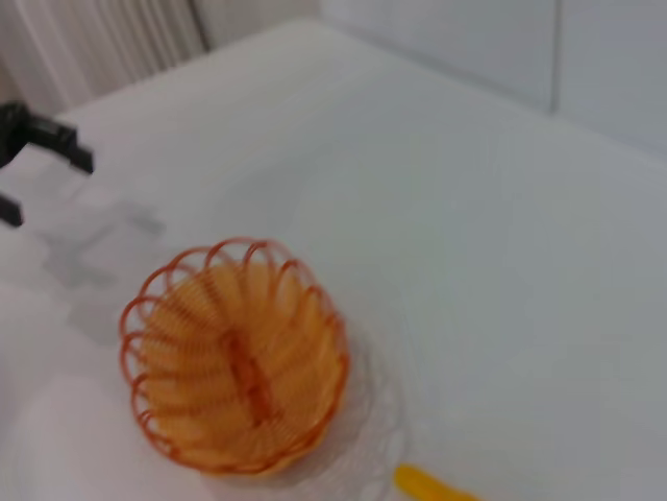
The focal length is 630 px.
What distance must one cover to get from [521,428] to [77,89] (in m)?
1.429

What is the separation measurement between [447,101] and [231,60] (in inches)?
12.45

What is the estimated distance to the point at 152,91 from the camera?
76.7 centimetres

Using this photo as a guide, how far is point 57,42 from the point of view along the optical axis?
1.408m

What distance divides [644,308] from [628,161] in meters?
0.157

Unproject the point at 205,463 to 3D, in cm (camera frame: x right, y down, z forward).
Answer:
(-7.1, 11.2, 33.5)

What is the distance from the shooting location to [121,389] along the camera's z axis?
407 mm

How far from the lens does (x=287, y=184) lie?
1.819ft

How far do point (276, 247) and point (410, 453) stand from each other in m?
0.206

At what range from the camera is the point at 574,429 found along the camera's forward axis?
1.064ft

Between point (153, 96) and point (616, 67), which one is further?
point (153, 96)

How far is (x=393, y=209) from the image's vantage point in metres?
0.498

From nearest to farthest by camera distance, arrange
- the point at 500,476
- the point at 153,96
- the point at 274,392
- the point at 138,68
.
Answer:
the point at 500,476, the point at 274,392, the point at 153,96, the point at 138,68

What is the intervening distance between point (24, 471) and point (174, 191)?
0.913 feet

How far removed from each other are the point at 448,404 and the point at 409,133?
0.994ft

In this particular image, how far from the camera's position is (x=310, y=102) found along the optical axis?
2.187 ft

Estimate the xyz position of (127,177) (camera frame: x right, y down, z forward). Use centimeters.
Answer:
(-20.6, -7.2, 61.5)

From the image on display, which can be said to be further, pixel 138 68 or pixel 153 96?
pixel 138 68

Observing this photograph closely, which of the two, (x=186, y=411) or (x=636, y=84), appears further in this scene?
(x=636, y=84)

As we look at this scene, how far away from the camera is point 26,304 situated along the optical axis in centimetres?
49.3

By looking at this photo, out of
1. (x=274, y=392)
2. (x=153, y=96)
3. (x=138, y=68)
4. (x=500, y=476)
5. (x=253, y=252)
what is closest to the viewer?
(x=500, y=476)

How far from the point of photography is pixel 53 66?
1.437 meters

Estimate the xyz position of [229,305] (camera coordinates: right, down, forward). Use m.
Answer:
(-0.075, 0.036, 0.431)
